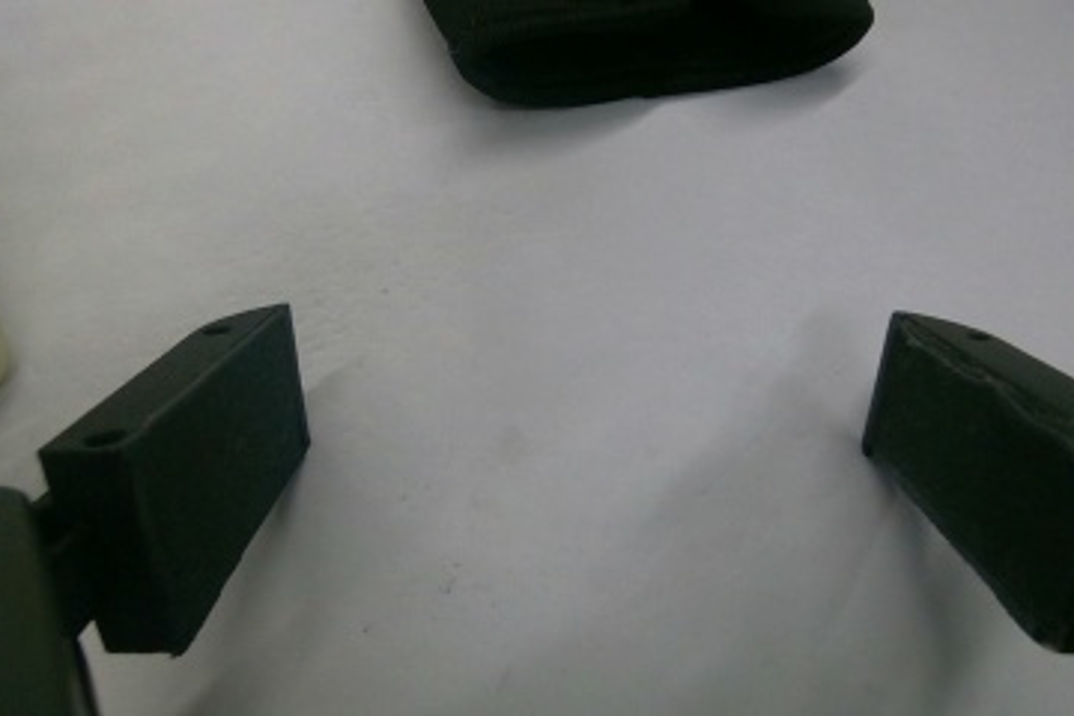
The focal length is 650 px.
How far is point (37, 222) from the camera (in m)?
0.12
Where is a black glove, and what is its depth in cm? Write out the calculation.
Pixel: (645, 43)
Edge pixels: (451, 55), (842, 55)
Size in pixels = 842 − 451 = 391 px
Real size ≈ 8.4 cm
Distance = focal length × real size ÷ size in pixels = 650 × 8.4 ÷ 391 = 14.0 cm
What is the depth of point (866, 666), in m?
0.09
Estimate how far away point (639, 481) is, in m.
0.10
